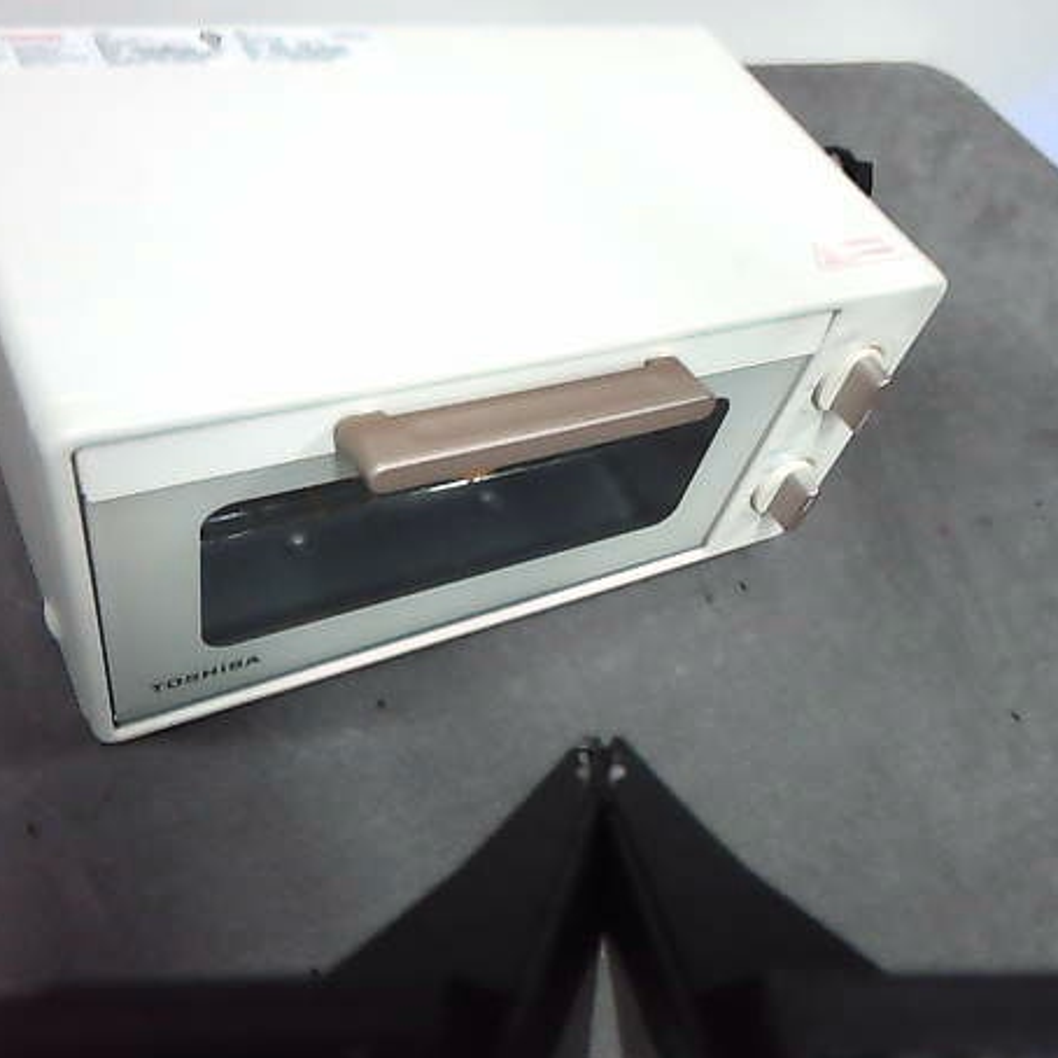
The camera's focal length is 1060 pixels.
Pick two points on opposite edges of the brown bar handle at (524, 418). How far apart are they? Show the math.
True size ≈ 2.4 cm
Edges: (519, 391), (532, 458)
Size in pixels = √((532 − 519)² + (458 − 391)²) = 68 px
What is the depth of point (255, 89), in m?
0.395
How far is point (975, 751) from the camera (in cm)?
56.1
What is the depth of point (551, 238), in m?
0.389
